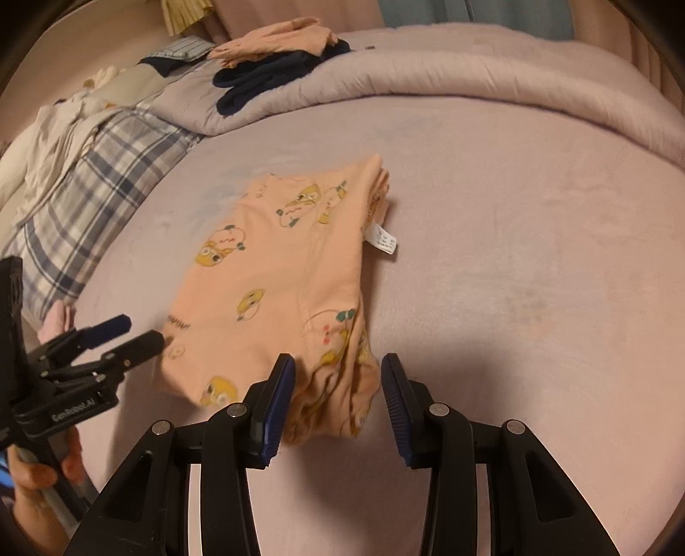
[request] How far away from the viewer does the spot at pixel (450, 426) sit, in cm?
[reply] Around 6.7 cm.
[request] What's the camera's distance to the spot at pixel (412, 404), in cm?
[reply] It's about 7.8 cm away.
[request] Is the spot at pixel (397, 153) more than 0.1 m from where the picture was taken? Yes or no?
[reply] yes
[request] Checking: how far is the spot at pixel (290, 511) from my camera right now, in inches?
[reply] Its depth is about 4.5 in.
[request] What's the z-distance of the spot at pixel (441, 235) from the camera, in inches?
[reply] Around 7.6 in.
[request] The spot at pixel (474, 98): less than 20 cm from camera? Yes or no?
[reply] no
